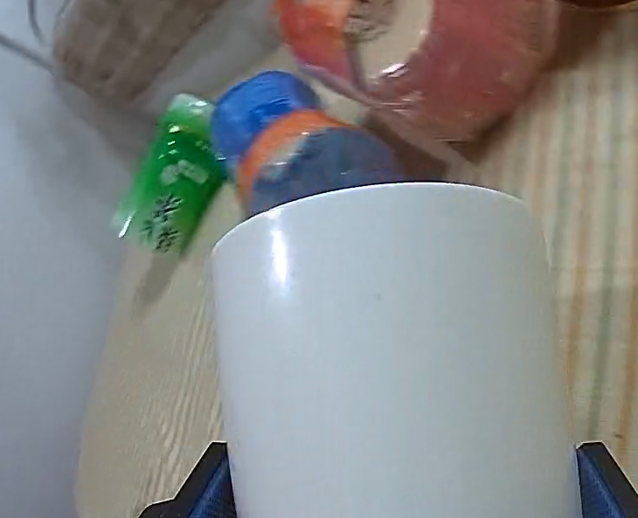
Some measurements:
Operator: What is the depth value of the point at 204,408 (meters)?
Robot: About 0.289 m.
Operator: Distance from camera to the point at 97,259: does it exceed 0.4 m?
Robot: Yes.
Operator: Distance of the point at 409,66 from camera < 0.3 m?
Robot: Yes.
